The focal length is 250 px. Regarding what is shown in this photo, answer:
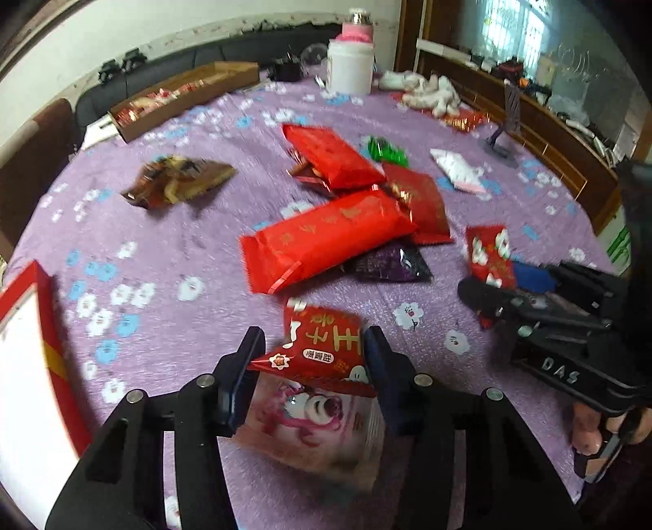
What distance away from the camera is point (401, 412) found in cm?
6.7

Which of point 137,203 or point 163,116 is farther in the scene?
point 163,116

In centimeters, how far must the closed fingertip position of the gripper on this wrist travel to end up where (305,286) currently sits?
4.2

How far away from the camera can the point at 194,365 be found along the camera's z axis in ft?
0.433

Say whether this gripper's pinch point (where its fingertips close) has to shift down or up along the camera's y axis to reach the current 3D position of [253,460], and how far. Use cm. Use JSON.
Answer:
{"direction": "down", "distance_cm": 6.8}

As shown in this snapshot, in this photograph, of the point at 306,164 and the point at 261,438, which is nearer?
the point at 261,438

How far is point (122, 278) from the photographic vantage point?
0.163 metres

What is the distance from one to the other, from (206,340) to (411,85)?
543 mm

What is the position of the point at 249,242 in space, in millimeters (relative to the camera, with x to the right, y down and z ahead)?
(-42, -17, 159)

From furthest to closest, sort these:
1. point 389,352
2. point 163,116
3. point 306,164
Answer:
point 163,116
point 306,164
point 389,352

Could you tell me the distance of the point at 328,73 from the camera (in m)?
0.365

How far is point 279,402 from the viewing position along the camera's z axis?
0.107 m

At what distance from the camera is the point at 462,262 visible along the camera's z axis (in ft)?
0.582

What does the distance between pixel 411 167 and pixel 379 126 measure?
102 mm

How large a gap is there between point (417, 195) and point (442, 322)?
10.0cm

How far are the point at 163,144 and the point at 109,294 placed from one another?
24.3 cm

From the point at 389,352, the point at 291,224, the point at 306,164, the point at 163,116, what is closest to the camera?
the point at 389,352

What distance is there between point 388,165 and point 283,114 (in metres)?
0.193

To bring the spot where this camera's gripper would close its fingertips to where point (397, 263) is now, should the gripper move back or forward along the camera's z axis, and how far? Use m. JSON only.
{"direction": "forward", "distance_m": 0.038}

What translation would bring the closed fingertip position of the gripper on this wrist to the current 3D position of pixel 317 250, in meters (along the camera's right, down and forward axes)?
(0.002, -0.045, 0.023)

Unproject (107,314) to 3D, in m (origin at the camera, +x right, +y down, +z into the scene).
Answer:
(-0.160, 0.035, 0.144)

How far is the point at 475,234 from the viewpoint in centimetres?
16.3

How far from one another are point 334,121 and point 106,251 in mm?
312

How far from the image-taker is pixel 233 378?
0.077 m

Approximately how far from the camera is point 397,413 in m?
0.067

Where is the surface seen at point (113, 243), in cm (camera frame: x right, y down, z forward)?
(-19.0, -2.4, 18.2)

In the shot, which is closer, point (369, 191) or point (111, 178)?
point (369, 191)
